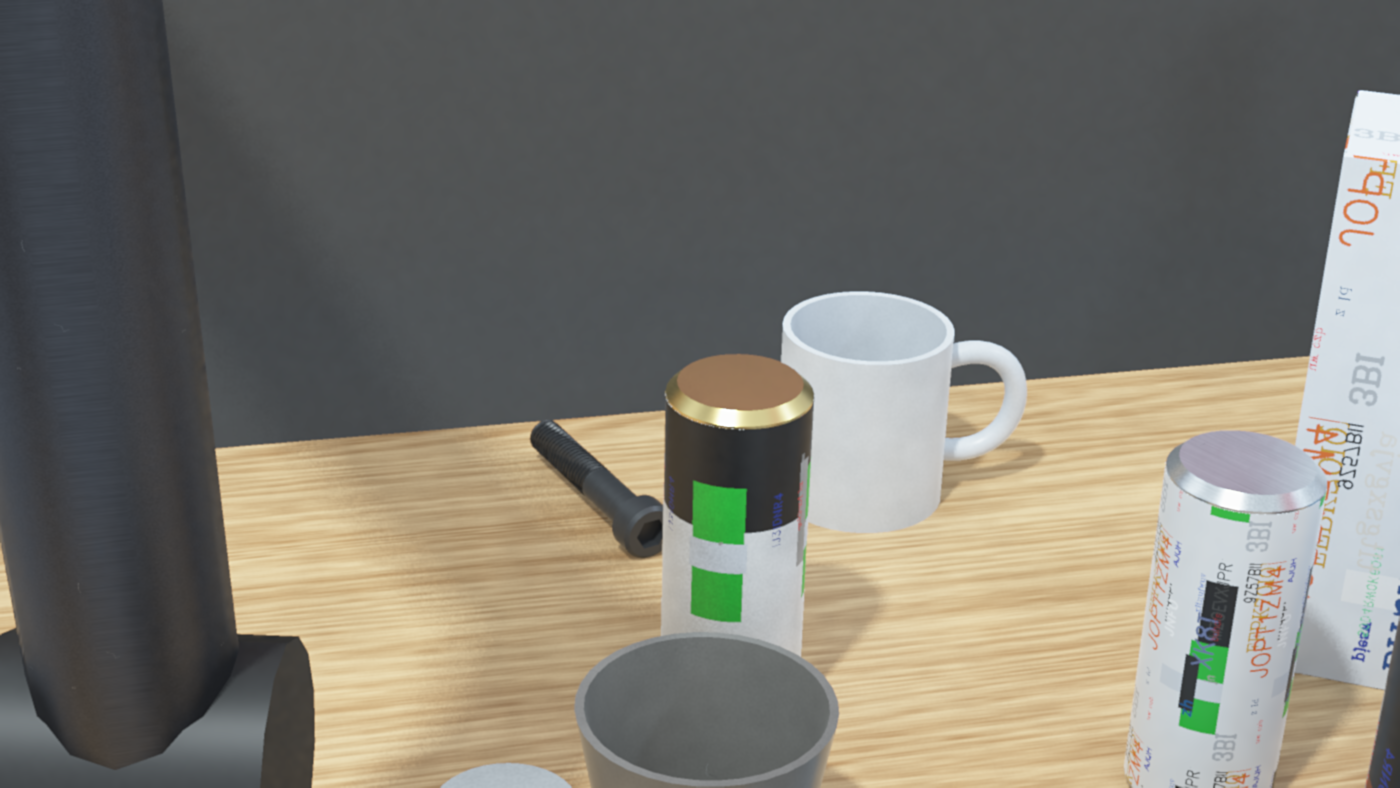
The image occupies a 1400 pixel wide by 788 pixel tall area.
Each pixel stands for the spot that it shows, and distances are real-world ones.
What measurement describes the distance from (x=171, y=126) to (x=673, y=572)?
1.102 feet

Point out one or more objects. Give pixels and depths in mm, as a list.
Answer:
- mug (886, 406): 908 mm
- bolt (603, 490): 927 mm

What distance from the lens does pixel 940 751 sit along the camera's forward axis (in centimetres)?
79.6

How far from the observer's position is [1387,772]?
67.7cm

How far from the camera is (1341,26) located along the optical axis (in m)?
1.18

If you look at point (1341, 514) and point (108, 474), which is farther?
point (1341, 514)

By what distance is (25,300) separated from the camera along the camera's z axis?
486 mm

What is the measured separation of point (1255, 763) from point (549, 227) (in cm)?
51.4

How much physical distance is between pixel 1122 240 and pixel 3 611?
0.65 meters

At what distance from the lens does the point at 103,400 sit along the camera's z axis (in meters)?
0.50

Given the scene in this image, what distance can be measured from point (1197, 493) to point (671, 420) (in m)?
0.18

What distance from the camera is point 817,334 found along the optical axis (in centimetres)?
96.4

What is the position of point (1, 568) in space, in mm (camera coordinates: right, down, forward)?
(-290, 72, 894)

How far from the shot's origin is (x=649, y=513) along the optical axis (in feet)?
2.96

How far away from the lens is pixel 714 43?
110.2 cm

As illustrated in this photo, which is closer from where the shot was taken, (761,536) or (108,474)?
(108,474)

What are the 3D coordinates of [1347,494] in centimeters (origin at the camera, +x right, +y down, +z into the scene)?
(24.3, 3.8, 80.7)

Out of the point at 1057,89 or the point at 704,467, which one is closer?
the point at 704,467
